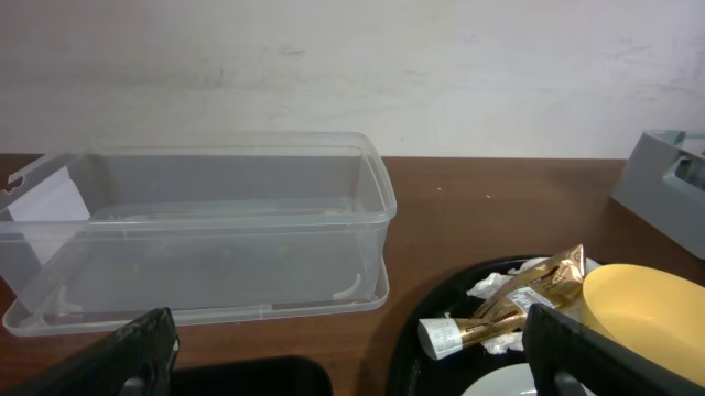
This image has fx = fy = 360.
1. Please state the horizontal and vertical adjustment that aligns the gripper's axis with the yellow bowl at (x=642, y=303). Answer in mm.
right: 258 millimeters, then down: 149 millimeters
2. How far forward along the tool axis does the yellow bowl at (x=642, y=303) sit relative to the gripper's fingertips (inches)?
approx. 6.7 inches
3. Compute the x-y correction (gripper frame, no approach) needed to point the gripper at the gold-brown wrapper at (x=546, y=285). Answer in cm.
right: 16.4 centimeters, then down: 12.5 centimeters
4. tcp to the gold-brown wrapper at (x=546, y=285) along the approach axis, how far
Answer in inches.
approx. 6.6 inches
